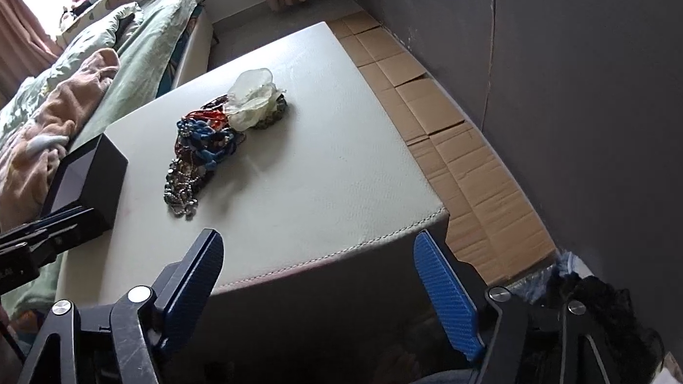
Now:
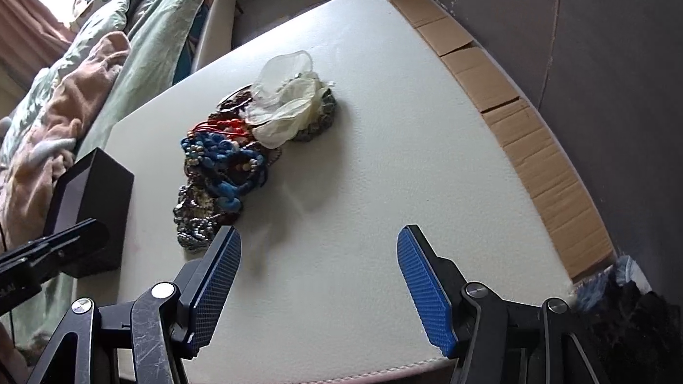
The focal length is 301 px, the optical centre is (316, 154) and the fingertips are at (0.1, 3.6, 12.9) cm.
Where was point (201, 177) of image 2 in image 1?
[188, 149]
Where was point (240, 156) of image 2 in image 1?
[217, 135]
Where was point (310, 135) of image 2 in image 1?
[266, 124]
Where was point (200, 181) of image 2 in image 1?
[187, 153]
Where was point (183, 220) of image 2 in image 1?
[171, 183]
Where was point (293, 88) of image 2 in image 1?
[257, 93]
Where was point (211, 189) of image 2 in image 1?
[196, 154]
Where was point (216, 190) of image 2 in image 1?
[200, 154]
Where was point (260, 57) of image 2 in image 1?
[232, 77]
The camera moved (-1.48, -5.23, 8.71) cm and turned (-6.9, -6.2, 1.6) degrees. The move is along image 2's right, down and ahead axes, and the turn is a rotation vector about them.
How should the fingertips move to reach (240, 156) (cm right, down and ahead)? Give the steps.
Match in image 1: (217, 135)
Lens distortion: small
Corrected for the turn = (217, 135) rotated by (6.9, 6.2, -1.6) degrees = (250, 102)
Disparity in y = 102 - 156 = -54 px
Pixels from centre = 102 - 154 = -52 px
Depth = (focal length × move down - pixels from centre × move ahead) / disparity = (301 × (-5.23) - (-52) × 8.71) / (-54) = (-1574.23 - (-452.92)) / (-54) = -1121.31 / (-54) = 20.8 cm
Right of the camera ≈ -5.4 cm
Down from the camera ≈ 0.1 cm
Offset = (right, down, depth) - fingertips = (-5.4, 0.1, 20.8) - (0.1, 3.6, 12.9) = (-5.5, -3.5, 7.9) cm
Between the fingers? no
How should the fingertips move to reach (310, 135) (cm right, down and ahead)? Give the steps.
Match in image 1: (266, 124)
Lens distortion: small
Corrected for the turn = (266, 124) rotated by (6.9, 6.2, -1.6) degrees = (297, 88)
Disparity in y = 88 - 135 = -47 px
Pixels from centre = 88 - 154 = -66 px
Depth = (focal length × move down - pixels from centre × move ahead) / disparity = (301 × (-5.23) - (-66) × 8.71) / (-47) = (-1574.23 - (-574.86)) / (-47) = -999.37 / (-47) = 21.3 cm
Right of the camera = (x - centre x) × depth / focal length = (310 - 316) × 21.3 / 301 = -0.4 cm
Down from the camera = (y - centre y) × depth / focal length = (135 - 154) × 21.3 / 301 = -1.3 cm
Offset = (right, down, depth) - fingertips = (-0.4, -1.3, 21.3) - (0.1, 3.6, 12.9) = (-0.5, -4.9, 8.4) cm
Between the fingers? no
